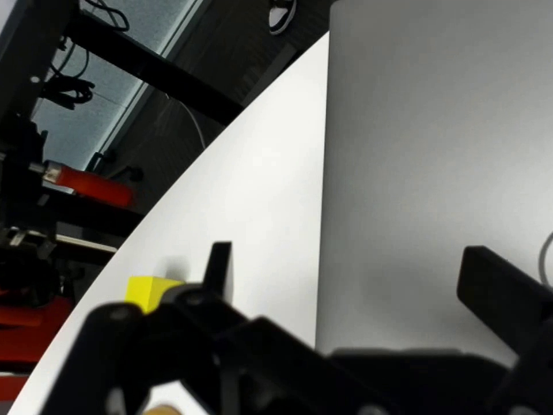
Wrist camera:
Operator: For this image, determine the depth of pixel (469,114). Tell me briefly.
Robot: Pixel (469,114) lies at roughly 179 mm from the camera.
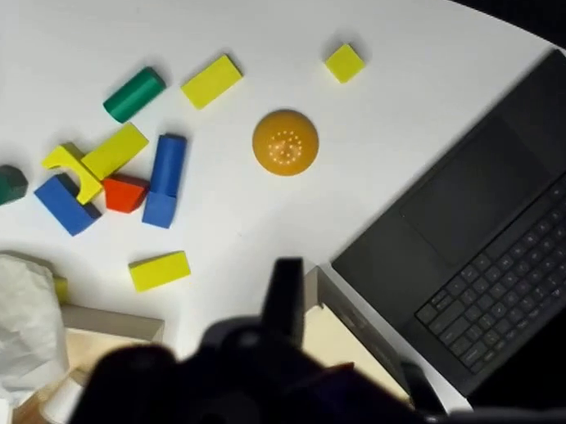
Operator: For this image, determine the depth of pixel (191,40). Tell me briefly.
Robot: Pixel (191,40) lies at roughly 653 mm from the camera.
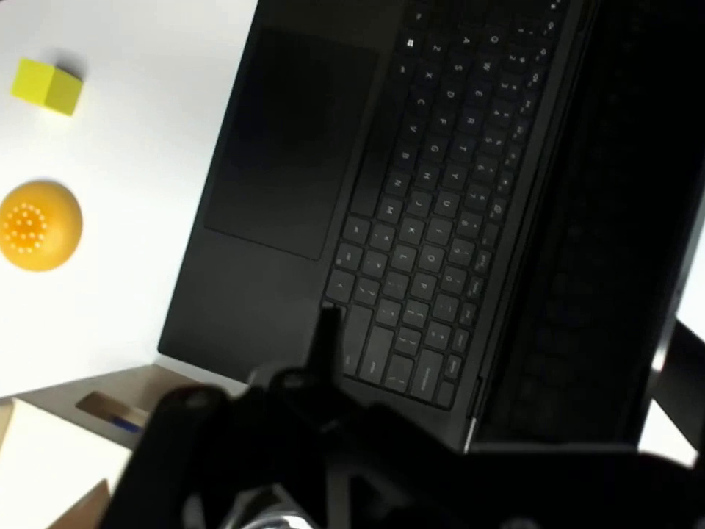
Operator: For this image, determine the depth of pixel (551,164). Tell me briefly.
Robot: Pixel (551,164) lies at roughly 339 mm from the camera.
